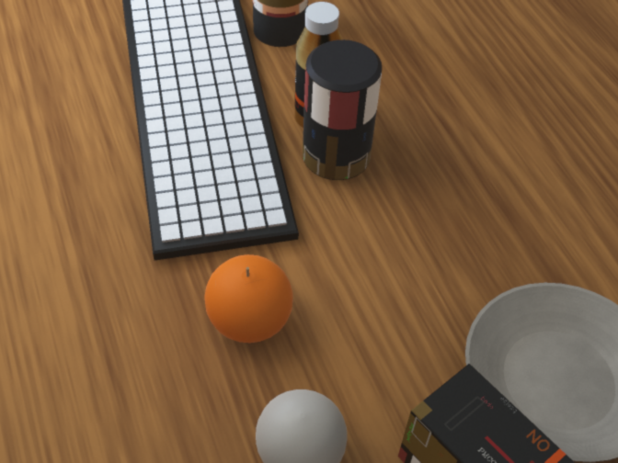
* **direct distance the ball at (301, 429)–the can at (340, 108):** 285 mm
* **more distant: pixel (192, 111) or pixel (381, 414):** pixel (192, 111)
* **camera-to-keyboard at (203, 129) distance:** 831 mm
* **the ball at (301, 429) z distance from camera:** 593 mm
* **the plate at (573, 367) depth from viewpoint:** 700 mm
* **the keyboard at (203, 129) → pixel (212, 202) length:** 92 mm
